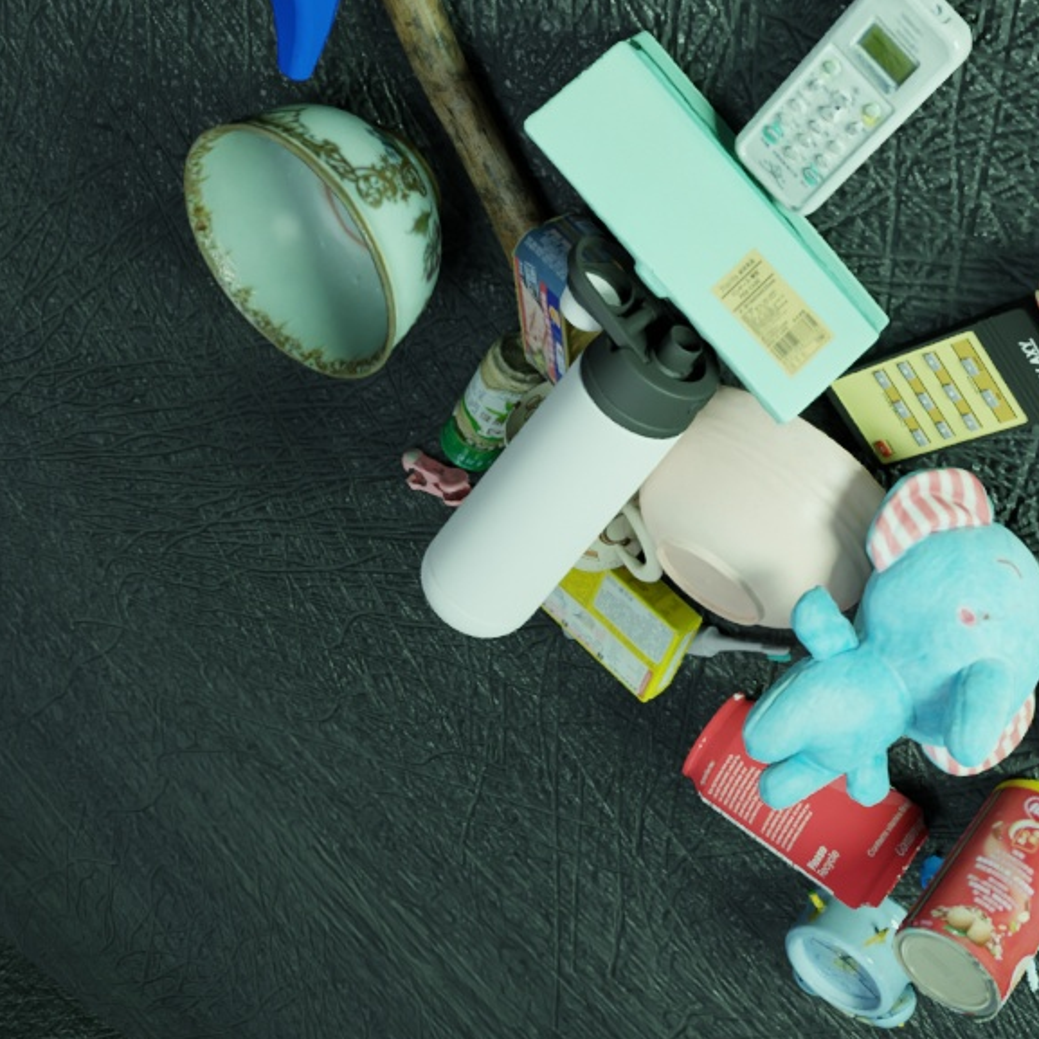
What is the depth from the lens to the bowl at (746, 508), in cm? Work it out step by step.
Edge pixels: (673, 447), (860, 598)
Physical size across the line of sight ≈ 12.6 cm
Size in the image = √((860 - 673)² + (598 - 447)²) = 240 px
Focal length ≈ 1650 px
Distance = focal length · physical size / size in the image = 1650 · 12.6 / 240 = 86.6 cm
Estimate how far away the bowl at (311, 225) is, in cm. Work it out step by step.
Edge pixels: (314, 104), (316, 372)
Physical size across the line of sight ≈ 15.3 cm
Size in the image = √((316 - 314)² + (372 - 104)²) = 268 px
Distance = focal length · physical size / size in the image = 1650 · 15.3 / 268 = 94.2 cm
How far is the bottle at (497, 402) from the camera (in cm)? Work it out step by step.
Edge pixels: (520, 345), (445, 460)
Physical size across the line of sight ≈ 8.4 cm
Size in the image = √((520 - 445)² + (460 - 345)²) = 137 px
Distance = focal length · physical size / size in the image = 1650 · 8.4 / 137 = 101.2 cm
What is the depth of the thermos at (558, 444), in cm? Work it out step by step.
Edge pixels: (637, 279), (465, 634)
Physical size across the line of sight ≈ 20.4 cm
Size in the image = √((637 - 465)² + (634 - 279)²) = 394 px
Distance = focal length · physical size / size in the image = 1650 · 20.4 / 394 = 85.4 cm
